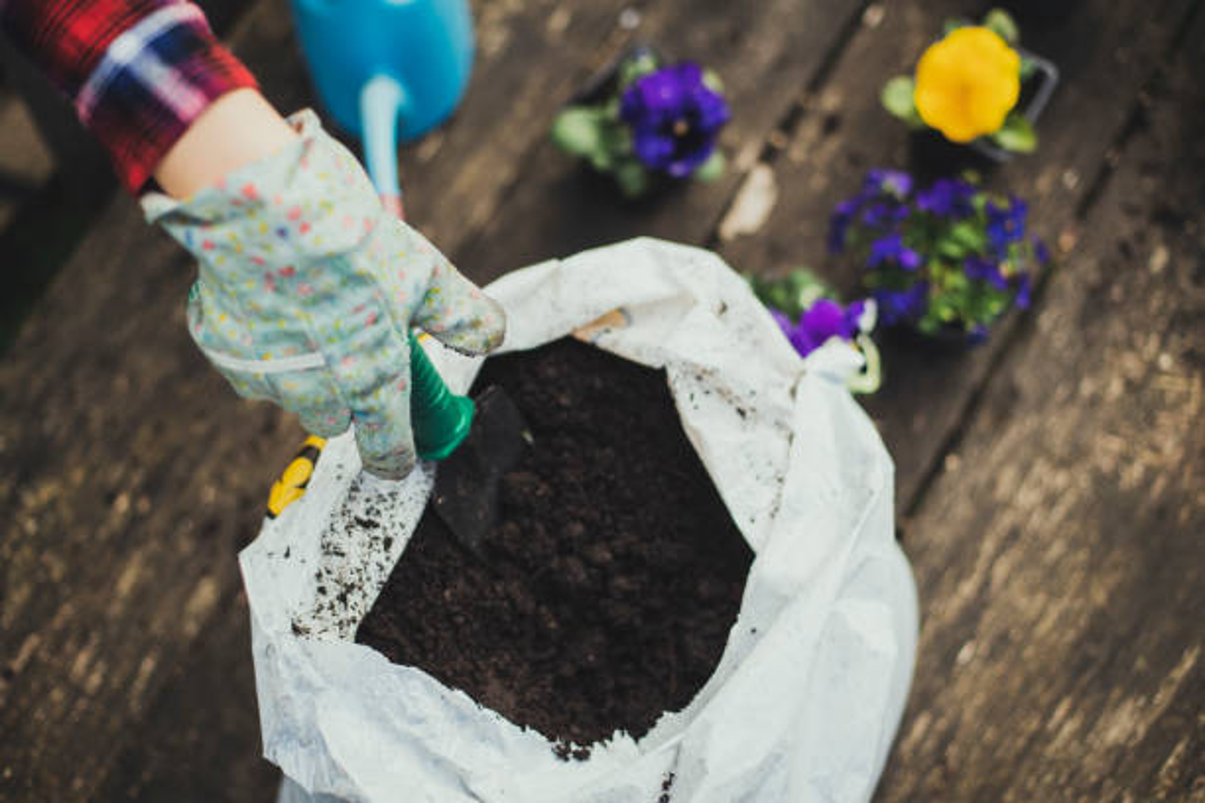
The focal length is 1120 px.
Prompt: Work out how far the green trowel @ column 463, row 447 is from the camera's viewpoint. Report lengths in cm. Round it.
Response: 67 cm.

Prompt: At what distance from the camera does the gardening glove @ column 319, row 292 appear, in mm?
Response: 488 mm.

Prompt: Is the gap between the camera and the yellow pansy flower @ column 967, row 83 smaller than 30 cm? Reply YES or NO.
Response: NO.

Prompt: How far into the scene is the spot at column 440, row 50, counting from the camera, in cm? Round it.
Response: 79 cm.

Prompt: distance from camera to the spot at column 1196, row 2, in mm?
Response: 877 mm.

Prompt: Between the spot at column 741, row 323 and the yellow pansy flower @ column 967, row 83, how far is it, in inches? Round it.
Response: 9 in.

